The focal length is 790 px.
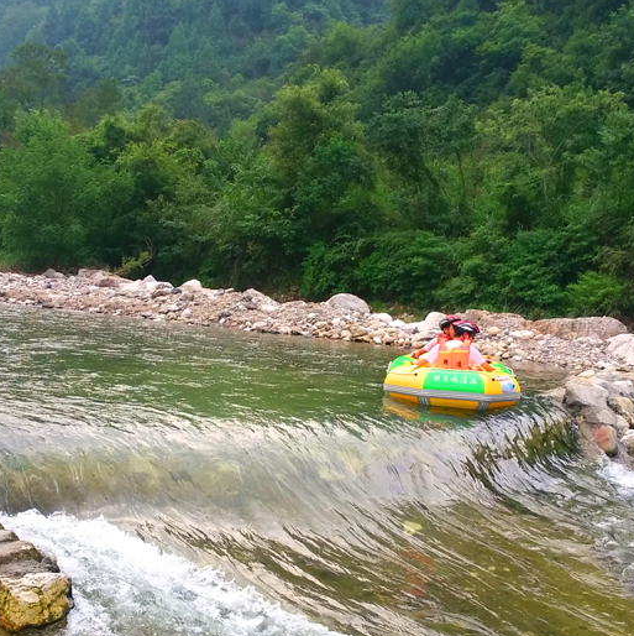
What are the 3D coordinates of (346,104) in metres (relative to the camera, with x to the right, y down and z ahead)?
(0.96, -6.92, 26.28)

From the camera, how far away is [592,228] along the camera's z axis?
2156 centimetres

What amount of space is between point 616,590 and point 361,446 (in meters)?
3.07

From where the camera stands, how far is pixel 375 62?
2101 inches

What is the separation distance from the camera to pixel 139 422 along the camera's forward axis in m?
8.40

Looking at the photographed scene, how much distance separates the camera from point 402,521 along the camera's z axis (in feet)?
23.3

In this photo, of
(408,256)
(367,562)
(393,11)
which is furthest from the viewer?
(393,11)

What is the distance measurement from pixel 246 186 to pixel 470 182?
25.5 feet

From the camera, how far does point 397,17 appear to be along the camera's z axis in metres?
54.6

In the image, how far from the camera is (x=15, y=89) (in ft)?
188

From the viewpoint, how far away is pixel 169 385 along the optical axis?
10.7 metres

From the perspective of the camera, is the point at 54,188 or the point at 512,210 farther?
the point at 54,188

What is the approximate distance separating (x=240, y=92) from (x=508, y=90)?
4026 centimetres

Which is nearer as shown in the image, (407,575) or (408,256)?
(407,575)

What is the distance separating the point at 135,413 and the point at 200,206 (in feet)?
73.0

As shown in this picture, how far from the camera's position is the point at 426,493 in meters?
7.75

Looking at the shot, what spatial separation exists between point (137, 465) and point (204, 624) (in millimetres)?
2605

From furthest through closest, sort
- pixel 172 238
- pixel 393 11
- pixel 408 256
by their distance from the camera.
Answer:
pixel 393 11, pixel 172 238, pixel 408 256

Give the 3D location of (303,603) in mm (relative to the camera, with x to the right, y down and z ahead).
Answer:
(-96, 2015, 5468)

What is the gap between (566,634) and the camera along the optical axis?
5274 millimetres

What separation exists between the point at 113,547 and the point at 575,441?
6.56 m

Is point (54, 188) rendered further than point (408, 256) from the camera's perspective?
Yes

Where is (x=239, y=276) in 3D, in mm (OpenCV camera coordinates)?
(-2777, -1459, 28264)
